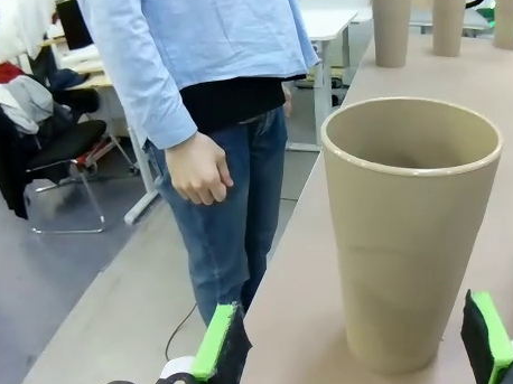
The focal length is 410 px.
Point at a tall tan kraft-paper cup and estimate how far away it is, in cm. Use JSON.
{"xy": [421, 222], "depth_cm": 16.7}
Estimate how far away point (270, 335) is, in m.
0.273
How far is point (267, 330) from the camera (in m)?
0.276
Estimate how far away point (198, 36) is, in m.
0.580
